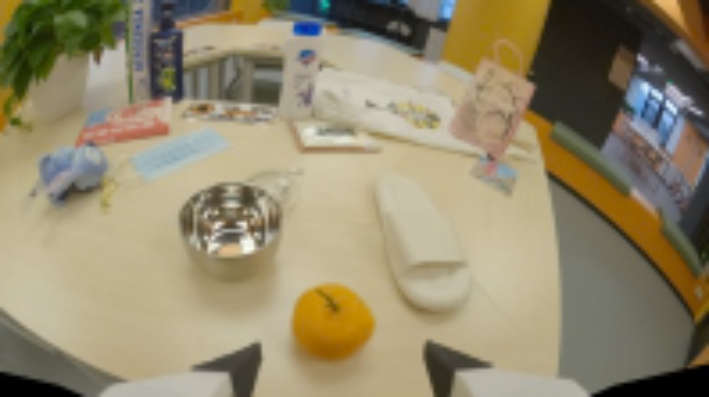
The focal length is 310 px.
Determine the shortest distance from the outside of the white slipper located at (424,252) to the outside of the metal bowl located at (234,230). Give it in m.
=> 0.129
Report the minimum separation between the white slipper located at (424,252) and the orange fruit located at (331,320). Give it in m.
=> 0.081
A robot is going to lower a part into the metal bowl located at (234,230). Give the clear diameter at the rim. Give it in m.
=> 0.098
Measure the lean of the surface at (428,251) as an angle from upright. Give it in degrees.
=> 80
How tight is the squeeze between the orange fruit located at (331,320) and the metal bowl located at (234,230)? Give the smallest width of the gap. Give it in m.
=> 0.052
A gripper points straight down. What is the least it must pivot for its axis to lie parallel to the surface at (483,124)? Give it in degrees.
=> 21
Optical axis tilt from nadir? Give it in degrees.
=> 52
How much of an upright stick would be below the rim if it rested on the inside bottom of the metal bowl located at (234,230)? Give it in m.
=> 0.053
